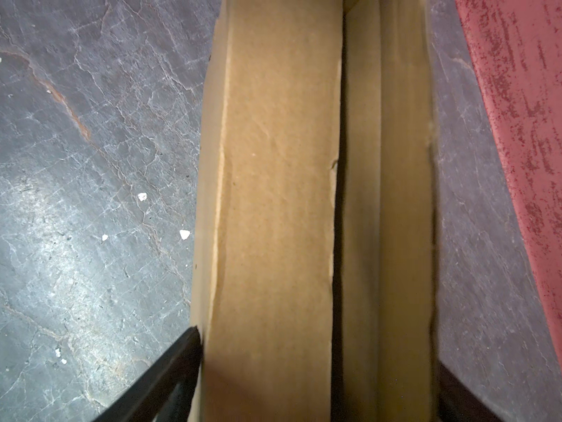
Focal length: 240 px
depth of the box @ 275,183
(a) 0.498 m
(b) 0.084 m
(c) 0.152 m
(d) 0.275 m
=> b
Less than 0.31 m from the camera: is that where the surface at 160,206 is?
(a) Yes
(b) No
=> a
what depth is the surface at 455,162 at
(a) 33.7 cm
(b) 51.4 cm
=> a
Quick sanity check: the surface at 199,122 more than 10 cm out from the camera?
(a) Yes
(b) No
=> a
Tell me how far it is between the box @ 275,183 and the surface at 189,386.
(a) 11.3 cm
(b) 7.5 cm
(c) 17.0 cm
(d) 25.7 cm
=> b
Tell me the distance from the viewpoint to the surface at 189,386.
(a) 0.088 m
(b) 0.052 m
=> a
